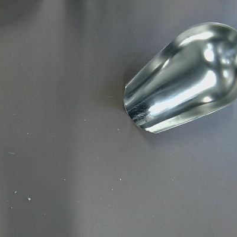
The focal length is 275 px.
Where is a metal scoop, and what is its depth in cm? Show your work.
Position in the image: (190, 79)
Edges: (183, 33), (230, 103)
Span in pixels = sqrt((230 - 183)^2 + (103 - 33)^2) = 84 px
Actual span ≈ 9.7 cm
Distance = focal length * actual span / span in pixels = 275 * 9.7 / 84 = 31.8 cm
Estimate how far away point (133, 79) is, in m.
0.33
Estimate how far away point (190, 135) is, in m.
0.34
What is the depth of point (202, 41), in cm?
30.7
